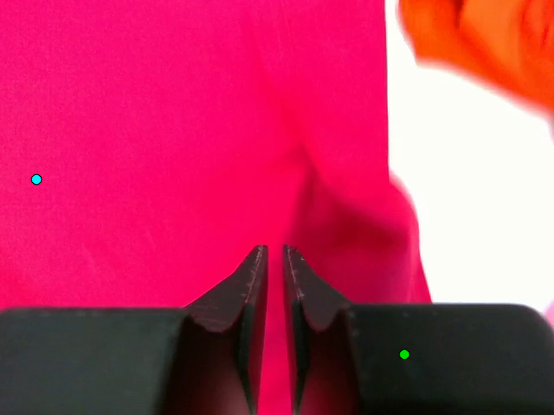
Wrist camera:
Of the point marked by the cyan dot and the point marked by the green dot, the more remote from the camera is the point marked by the cyan dot.
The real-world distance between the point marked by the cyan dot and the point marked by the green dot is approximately 24.1 cm.
